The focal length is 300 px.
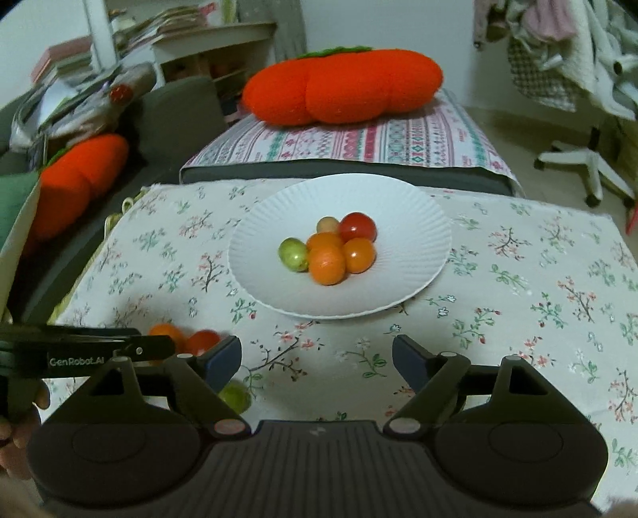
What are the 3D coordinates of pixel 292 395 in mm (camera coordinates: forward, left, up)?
(206, 18, -92)

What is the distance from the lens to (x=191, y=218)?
404mm

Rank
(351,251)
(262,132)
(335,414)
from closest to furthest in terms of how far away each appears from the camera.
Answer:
(335,414), (351,251), (262,132)

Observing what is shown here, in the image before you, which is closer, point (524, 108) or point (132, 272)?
point (132, 272)

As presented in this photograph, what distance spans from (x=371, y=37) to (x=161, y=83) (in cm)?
123.7

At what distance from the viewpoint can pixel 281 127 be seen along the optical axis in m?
0.47

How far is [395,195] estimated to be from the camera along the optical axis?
31.5cm

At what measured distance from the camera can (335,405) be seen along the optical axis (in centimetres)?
19.6

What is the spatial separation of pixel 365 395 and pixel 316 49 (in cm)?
199.5

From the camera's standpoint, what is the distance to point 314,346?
236 mm

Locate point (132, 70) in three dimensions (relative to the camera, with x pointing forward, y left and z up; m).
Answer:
(0.502, 0.458, 0.497)

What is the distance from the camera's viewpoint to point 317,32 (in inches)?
56.03

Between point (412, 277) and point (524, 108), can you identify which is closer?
point (412, 277)

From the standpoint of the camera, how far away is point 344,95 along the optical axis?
36.4cm

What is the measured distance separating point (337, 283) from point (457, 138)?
0.984 feet

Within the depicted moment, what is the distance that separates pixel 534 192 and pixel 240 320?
1.17 meters

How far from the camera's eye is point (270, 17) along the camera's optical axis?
128.8 cm

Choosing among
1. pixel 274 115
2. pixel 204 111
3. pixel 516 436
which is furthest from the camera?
pixel 204 111

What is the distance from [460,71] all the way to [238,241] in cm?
177.5

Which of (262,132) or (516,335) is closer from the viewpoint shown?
(516,335)

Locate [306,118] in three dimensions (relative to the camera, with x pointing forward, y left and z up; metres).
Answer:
(0.427, 0.016, 0.240)

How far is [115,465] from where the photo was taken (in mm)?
37

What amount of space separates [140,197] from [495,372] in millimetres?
554
